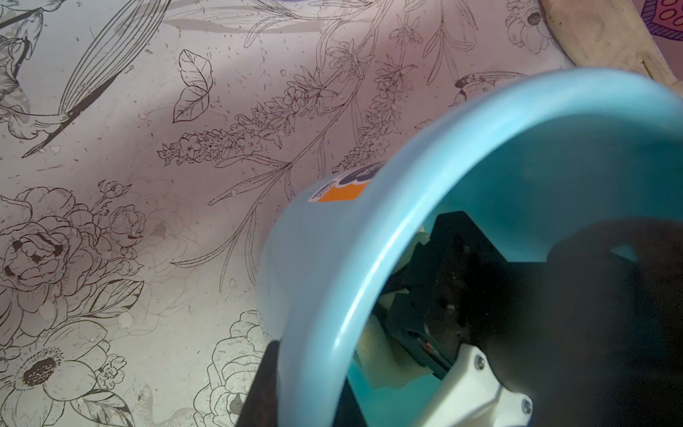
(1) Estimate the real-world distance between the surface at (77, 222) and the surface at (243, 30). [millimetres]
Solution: 217 mm
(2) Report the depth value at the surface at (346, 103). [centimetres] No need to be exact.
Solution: 29 cm
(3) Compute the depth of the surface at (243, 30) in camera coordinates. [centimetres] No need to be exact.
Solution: 26 cm
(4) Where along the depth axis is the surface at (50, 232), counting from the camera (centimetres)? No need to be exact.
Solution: 20 cm
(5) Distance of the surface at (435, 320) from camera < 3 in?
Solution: no
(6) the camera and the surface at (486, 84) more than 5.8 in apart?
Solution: yes
